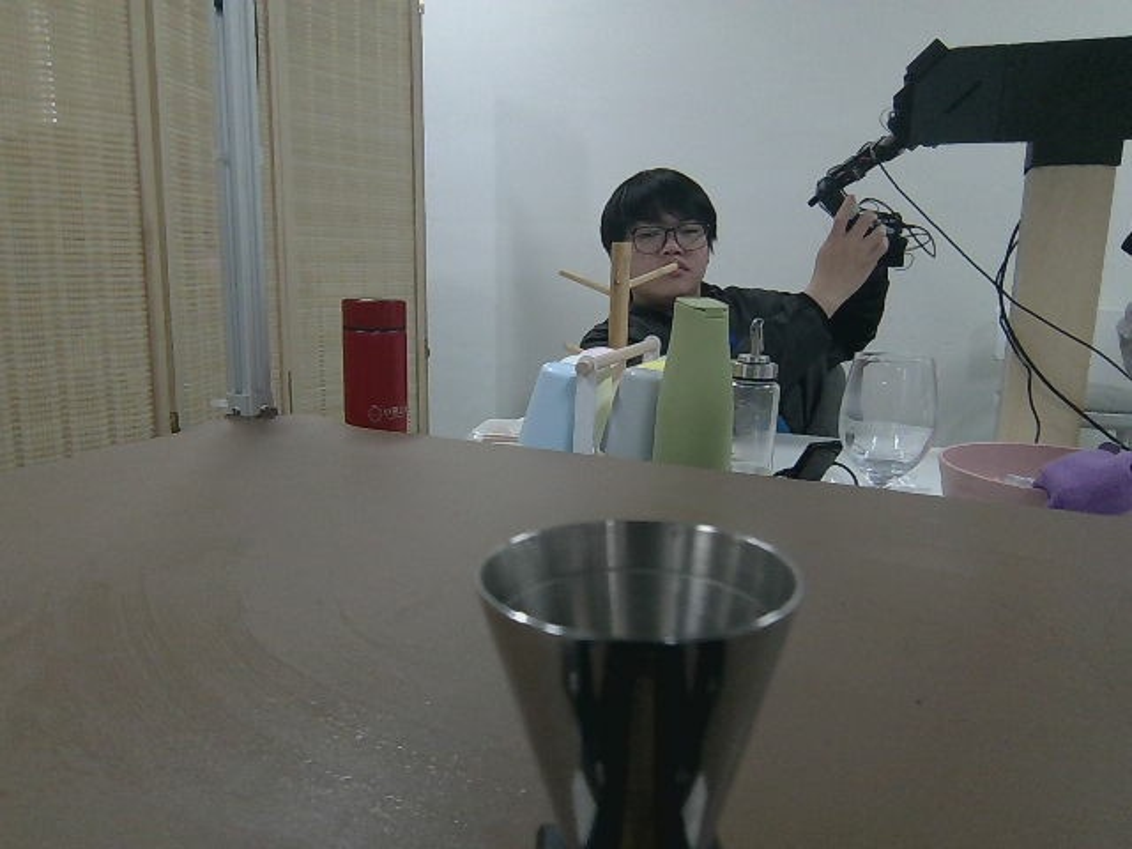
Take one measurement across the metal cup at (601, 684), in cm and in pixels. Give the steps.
Physical size: about 4.4 cm
Edges: (512, 684), (766, 684)
Apparent size = 766 - 512 = 254 px
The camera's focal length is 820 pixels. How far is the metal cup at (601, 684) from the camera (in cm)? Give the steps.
Distance from the camera = focal length * physical size / apparent size = 820 * 4.4 / 254 = 14.2 cm
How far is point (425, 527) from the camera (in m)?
0.514
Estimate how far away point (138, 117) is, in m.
1.218
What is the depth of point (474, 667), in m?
0.341
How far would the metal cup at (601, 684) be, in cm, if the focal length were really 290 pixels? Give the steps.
Distance from the camera = focal length * physical size / apparent size = 290 * 4.4 / 254 = 5.0 cm
